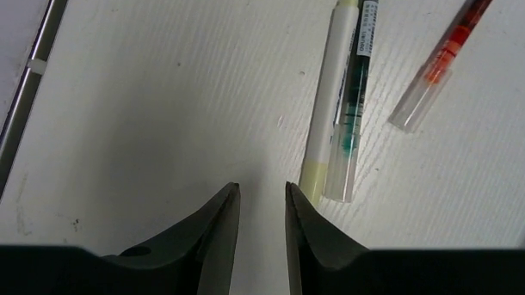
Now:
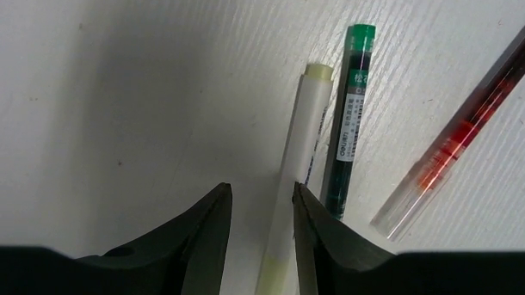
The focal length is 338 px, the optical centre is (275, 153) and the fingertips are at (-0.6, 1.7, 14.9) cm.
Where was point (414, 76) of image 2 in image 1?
out of view
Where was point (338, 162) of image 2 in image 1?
[358, 56]
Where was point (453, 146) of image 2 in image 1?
[451, 45]
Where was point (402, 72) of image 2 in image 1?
out of view
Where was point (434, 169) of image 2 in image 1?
[437, 65]
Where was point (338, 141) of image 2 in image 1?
[358, 39]
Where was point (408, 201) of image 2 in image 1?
[418, 94]
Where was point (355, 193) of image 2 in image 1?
[373, 91]
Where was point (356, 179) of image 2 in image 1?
[374, 78]
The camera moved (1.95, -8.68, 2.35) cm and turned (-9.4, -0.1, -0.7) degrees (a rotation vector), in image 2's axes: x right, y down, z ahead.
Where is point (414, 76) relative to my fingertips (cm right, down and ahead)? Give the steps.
Match in image 1: out of view, so can't triangulate
Estimated depth ≈ 15.1 cm
Right of the camera = (x - centre x) · depth / focal length = (414 - 275) · 15.1 / 338 = 6.2 cm
Down from the camera = (y - centre y) · depth / focal length = (76 - 153) · 15.1 / 338 = -3.4 cm
Offset = (right, down, depth) - fingertips = (6.2, -3.4, 15.1) - (-0.6, 1.7, 14.9) = (6.8, -5.1, 0.2) cm
Between the fingers? no
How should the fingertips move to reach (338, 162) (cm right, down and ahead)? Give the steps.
Match in image 1: (358, 56)
Lens distortion: small
Without the rotation = (358, 56) rotated by (9.4, 0.1, 0.7) degrees = (366, -7)
Disparity in y = -7 - 162 = -169 px
Pixels from centre = -7 - 153 = -160 px
Depth = (focal length · move down - pixels from centre · move ahead) / disparity = (338 · (-8.68) - (-160) · 2.35) / (-169) = (-2933.84 - (-376)) / (-169) = -2557.84 / (-169) = 15.1 cm
Right of the camera = (x - centre x) · depth / focal length = (338 - 275) · 15.1 / 338 = 2.8 cm
Down from the camera = (y - centre y) · depth / focal length = (162 - 153) · 15.1 / 338 = 0.4 cm
Offset = (right, down, depth) - fingertips = (2.8, 0.4, 15.1) - (-0.6, 1.7, 14.9) = (3.4, -1.3, 0.2) cm
Between the fingers? maybe
